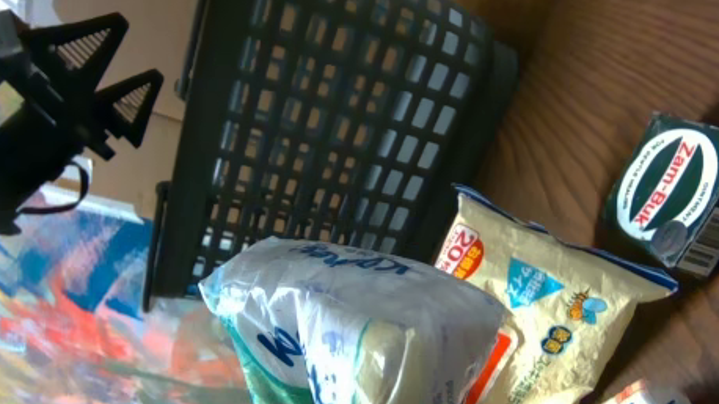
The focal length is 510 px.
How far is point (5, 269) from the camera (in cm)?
101.7
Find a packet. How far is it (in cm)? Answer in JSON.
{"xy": [569, 290], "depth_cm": 25.4}
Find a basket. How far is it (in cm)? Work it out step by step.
Location: (349, 87)
Edge pixels: (179, 149), (484, 149)
Apparent size = 484 - 179 = 305 px
True size ≈ 28.0 cm
Depth = focal length · true size / apparent size = 510 · 28.0 / 305 = 46.8 cm
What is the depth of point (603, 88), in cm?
34.5
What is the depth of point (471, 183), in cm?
50.8
